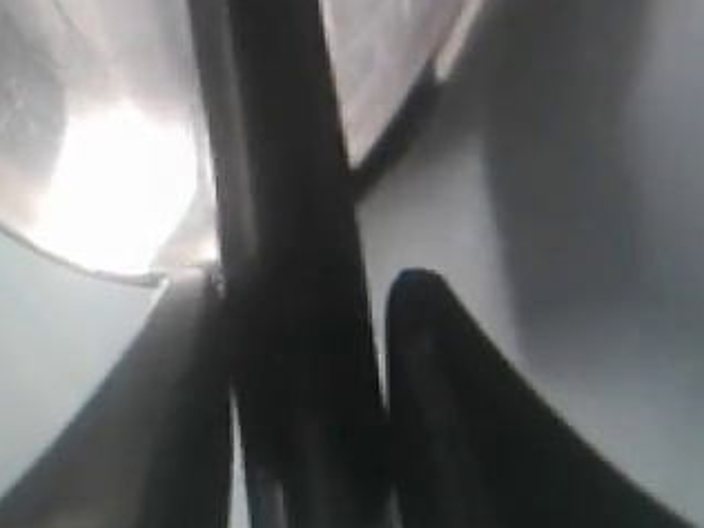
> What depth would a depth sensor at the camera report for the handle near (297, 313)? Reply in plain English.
From the viewpoint of this photo, the handle near (297, 313) is 0.103 m away.
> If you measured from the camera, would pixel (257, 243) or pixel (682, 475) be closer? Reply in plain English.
Of pixel (257, 243) and pixel (682, 475), the shallower in depth is pixel (257, 243).
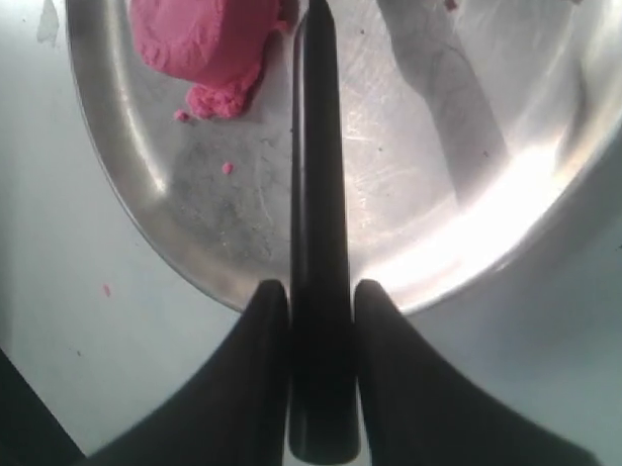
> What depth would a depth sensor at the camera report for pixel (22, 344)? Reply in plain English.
From the viewpoint of this photo, pixel (22, 344) is 0.394 m away.
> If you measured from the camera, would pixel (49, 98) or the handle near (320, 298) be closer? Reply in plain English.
Of pixel (49, 98) and the handle near (320, 298), the shallower in depth is the handle near (320, 298).
